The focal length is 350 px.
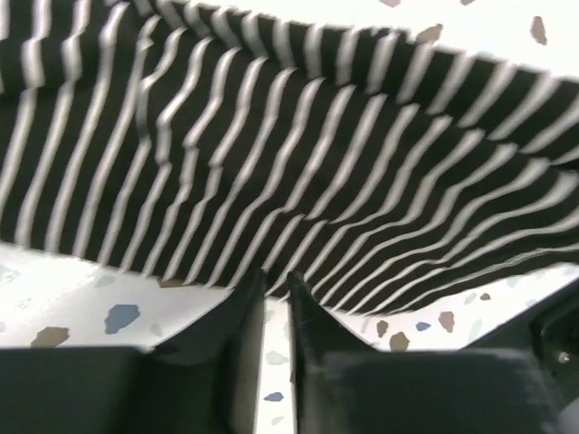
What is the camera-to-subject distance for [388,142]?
16.3 cm

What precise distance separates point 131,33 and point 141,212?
0.07 metres

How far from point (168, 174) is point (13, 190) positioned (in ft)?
0.20

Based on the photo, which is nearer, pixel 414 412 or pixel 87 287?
pixel 414 412

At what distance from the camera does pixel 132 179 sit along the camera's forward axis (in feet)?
0.50

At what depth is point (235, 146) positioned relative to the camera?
15.4 cm

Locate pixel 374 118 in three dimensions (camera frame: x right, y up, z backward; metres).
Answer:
(0.036, 0.046, -0.159)

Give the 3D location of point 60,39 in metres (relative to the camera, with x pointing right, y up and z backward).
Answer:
(-0.089, 0.068, -0.131)

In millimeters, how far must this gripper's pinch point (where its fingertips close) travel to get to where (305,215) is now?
39

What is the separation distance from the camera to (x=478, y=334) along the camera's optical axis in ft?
0.86

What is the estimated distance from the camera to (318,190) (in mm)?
168

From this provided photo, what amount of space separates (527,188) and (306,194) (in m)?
0.11

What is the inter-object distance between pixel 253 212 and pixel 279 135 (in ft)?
0.12

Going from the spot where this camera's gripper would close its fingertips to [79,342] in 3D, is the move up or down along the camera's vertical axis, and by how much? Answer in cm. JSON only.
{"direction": "down", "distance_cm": 3.4}

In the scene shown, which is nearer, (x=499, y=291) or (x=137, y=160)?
(x=137, y=160)

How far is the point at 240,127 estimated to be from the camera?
0.503ft

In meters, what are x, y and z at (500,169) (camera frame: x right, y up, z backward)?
(0.099, 0.024, -0.168)

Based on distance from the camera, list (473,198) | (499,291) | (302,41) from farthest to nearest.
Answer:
(499,291)
(473,198)
(302,41)

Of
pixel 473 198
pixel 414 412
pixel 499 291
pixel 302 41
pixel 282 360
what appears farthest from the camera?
pixel 499 291

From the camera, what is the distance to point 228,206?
6.46 inches

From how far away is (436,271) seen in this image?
0.658 ft

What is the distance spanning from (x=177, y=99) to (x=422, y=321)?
205 mm

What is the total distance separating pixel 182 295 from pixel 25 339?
0.231ft

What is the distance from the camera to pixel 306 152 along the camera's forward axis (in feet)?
0.53

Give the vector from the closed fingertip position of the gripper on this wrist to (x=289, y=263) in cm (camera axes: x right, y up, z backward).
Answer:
(0.5, 0.2, -3.4)

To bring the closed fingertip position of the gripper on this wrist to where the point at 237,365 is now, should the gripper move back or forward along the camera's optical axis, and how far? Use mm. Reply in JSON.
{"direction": "back", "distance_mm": 72}

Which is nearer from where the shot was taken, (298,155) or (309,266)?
(298,155)
